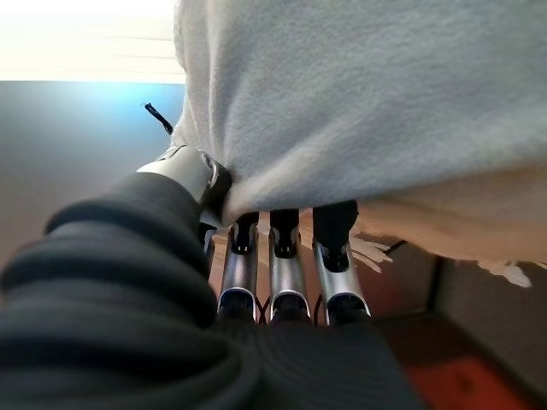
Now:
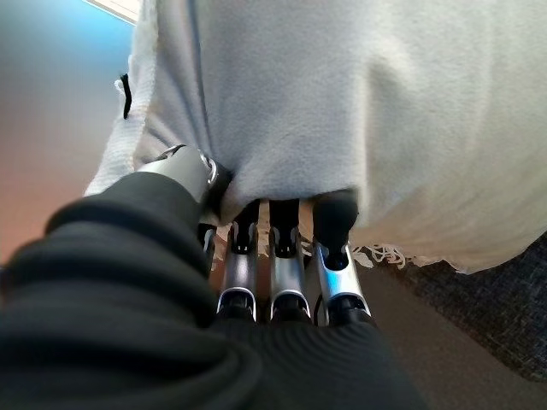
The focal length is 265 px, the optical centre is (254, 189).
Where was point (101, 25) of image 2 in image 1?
[162, 101]
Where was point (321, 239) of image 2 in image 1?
on the gripper
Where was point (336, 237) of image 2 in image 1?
on the gripper
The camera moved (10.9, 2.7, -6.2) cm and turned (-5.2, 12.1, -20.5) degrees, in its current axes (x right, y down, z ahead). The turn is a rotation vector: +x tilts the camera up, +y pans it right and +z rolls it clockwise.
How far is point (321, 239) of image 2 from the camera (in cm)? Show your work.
Match in image 1: it moves with the camera, so can't triangulate
Estimated depth ~ 10.9 cm
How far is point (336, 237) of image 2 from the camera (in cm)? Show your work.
Match in image 1: it moves with the camera, so can't triangulate
Estimated depth ~ 10.7 cm
